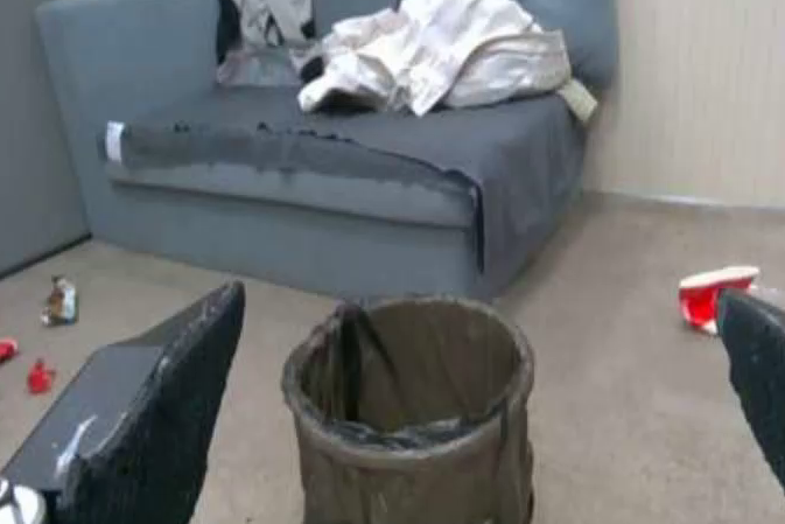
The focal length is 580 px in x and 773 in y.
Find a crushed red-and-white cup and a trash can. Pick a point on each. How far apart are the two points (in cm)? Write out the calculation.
Crushed red-and-white cup: at (701, 290), depth ≈ 107.0 cm
Trash can: at (405, 392), depth ≈ 71.9 cm
Offset in the image plane ≈ 54.8 cm
Depth offset = 107.0 − 71.9 = 35.1 cm
Straight-line distance = √(offset in the image plane² + depth offset²) = √(54.8² + 35.1²) = 65.1 cm
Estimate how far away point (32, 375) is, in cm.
121.3
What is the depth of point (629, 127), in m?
1.654
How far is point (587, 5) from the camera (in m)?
1.495
